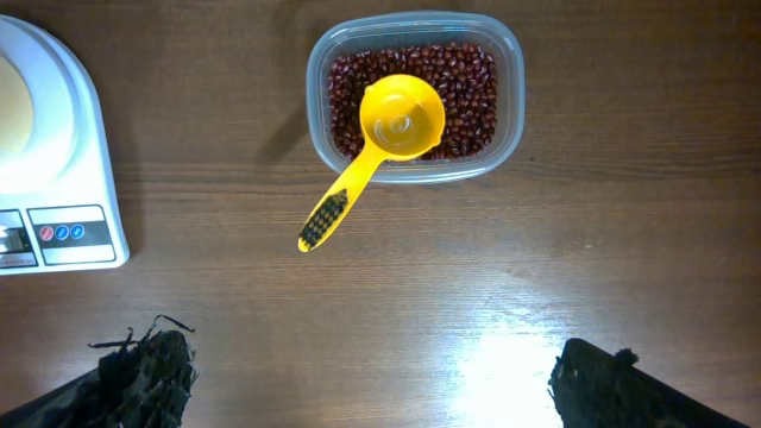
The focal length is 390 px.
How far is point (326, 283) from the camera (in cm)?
38.1
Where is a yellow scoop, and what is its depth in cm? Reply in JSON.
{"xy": [402, 106], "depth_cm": 29.5}
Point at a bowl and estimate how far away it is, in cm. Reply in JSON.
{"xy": [408, 29], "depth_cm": 28.0}
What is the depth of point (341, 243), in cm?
37.5
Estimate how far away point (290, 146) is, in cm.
35.9
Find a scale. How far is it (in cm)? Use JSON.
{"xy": [62, 233], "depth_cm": 35.0}
